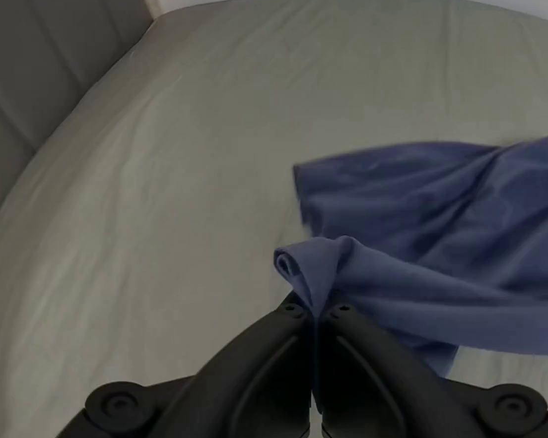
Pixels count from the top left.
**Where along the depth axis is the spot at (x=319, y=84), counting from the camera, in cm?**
I'd say 29.5 centimetres.

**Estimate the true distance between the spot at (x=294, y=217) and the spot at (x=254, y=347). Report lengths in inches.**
Approximately 6.0 inches.

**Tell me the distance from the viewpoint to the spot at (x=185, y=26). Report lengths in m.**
The depth is 0.487 metres.

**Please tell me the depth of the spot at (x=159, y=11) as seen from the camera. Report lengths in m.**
Roughly 0.590 metres from the viewpoint.

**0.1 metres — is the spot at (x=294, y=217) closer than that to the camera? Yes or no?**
No

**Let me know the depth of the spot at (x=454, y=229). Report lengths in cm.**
16.8 centimetres from the camera.

